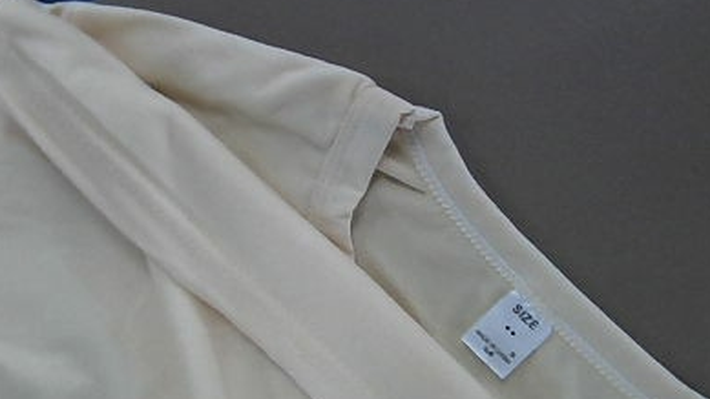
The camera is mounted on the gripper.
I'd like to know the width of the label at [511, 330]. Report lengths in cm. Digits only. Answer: 2.4
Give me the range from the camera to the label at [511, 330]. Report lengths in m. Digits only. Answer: 0.286
